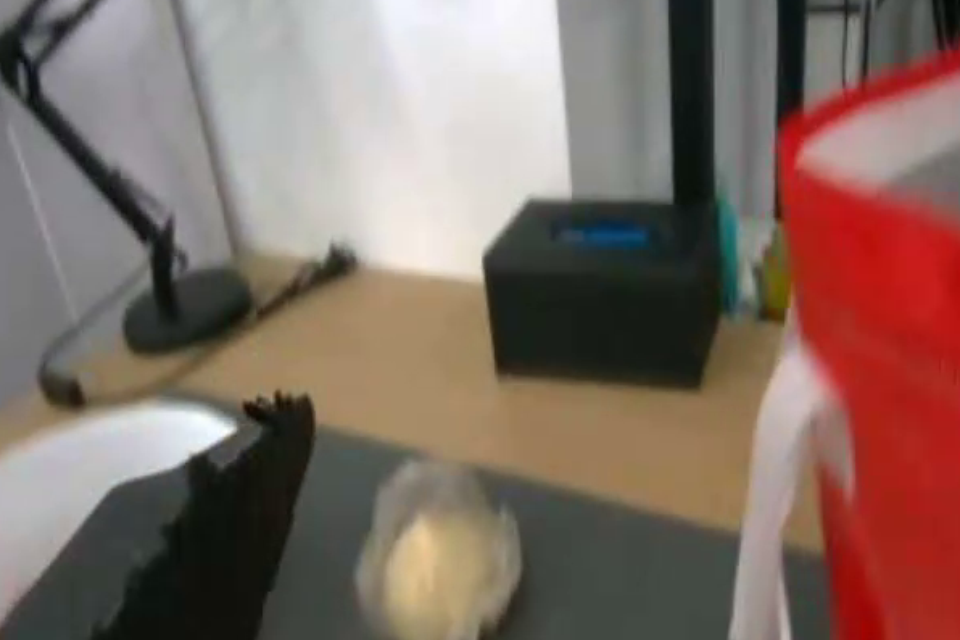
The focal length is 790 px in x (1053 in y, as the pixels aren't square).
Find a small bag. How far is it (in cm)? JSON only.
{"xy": [437, 571], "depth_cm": 50.2}
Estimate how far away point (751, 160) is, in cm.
136.2
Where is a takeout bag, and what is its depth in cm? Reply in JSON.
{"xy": [910, 489], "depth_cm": 17.5}
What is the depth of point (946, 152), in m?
0.28
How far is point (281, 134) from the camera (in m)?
1.01
